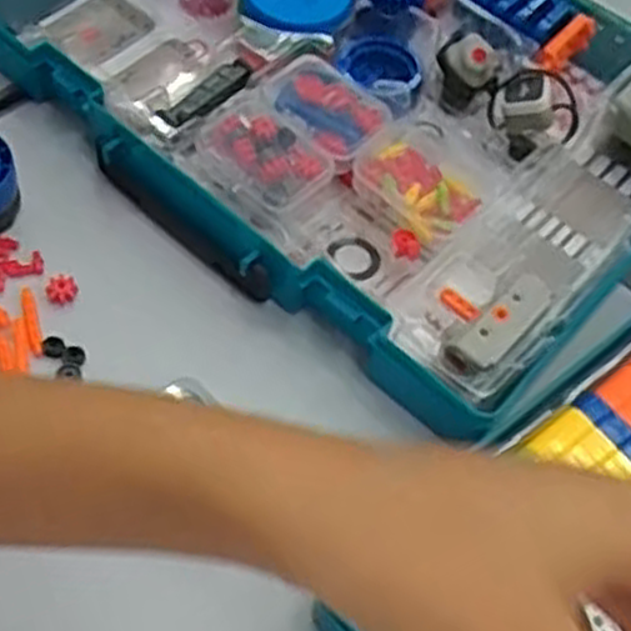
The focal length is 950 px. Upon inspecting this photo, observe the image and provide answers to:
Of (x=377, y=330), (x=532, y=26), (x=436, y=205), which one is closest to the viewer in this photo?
(x=377, y=330)

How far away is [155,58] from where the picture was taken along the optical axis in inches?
21.94

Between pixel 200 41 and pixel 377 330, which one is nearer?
pixel 377 330

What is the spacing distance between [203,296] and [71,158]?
0.108 m

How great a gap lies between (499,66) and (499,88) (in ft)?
0.038

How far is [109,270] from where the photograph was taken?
1.639 ft

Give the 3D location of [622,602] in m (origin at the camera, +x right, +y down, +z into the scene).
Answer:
(0.086, 0.081, 0.279)

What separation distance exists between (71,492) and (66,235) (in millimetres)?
288

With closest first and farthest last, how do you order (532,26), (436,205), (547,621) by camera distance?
(547,621)
(436,205)
(532,26)

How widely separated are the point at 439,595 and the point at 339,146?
12.27 inches

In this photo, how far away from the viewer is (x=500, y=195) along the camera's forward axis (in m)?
0.505

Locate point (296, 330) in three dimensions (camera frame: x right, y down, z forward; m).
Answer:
(-0.010, 0.007, 0.471)

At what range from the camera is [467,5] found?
0.544m

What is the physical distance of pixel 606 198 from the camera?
528mm

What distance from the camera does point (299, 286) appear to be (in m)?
0.448

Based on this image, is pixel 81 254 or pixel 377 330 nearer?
pixel 377 330

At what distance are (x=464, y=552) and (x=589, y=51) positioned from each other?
1.392 ft

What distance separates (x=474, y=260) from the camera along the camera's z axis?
49.5 cm

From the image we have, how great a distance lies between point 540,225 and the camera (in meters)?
0.514

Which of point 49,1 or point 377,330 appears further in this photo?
point 49,1

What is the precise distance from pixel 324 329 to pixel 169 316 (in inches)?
3.31

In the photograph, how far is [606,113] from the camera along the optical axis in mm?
519

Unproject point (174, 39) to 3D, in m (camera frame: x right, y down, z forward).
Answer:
(-0.085, -0.167, 0.562)
